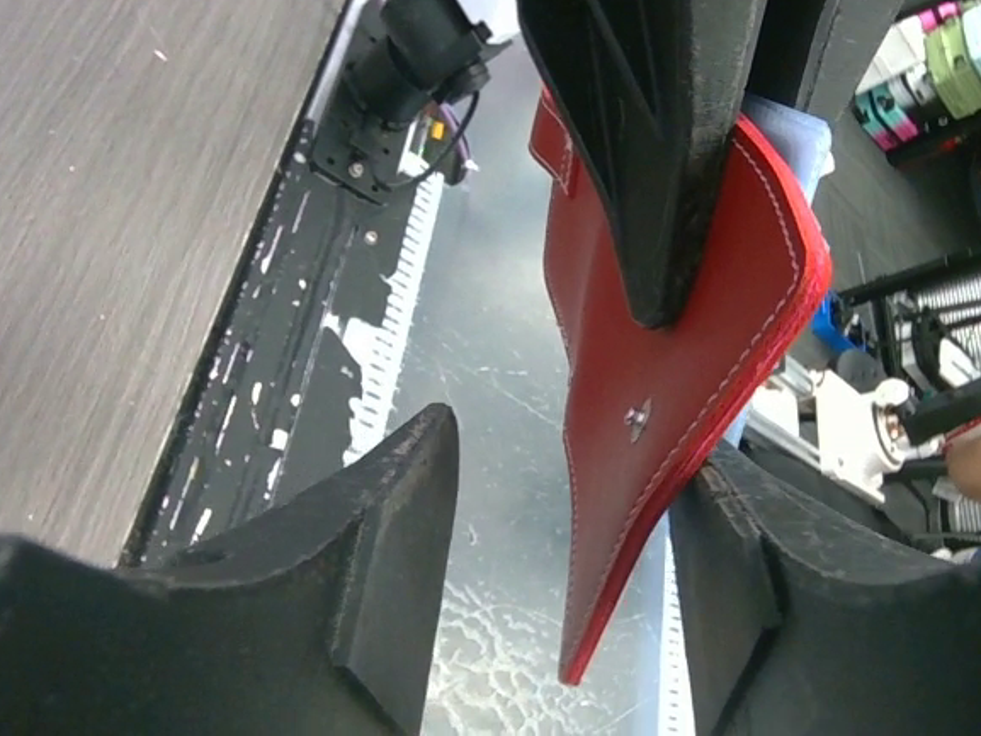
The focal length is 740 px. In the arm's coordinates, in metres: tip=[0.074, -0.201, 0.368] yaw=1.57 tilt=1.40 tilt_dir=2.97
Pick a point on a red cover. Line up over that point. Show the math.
Red cover: pixel (682, 374)
Going straight down, the gripper lands at: (556, 420)
Error right in the picture ≈ 0.000 m
Error up in the picture ≈ 0.001 m
Picture right, in the arm's axes = (cos(yaw), sin(yaw)) = (cos(1.57), sin(1.57)) = (0.001, 1.000)
Picture up, in the arm's axes = (-sin(yaw), cos(yaw)) = (-1.000, 0.001)
Move = error right × picture right + error up × picture up = 0.000 × (0.001, 1.000) + 0.001 × (-1.000, 0.001) = (-0.001, 0.000) m
Goal = tip + move = (0.074, -0.201) + (-0.001, 0.000) = (0.073, -0.201) m
Distance to move = √((-0.001)² + 0.000²) = 0.001 m
Lined up before moving (within 0.02 m)? 0.001 < 0.02, so yes
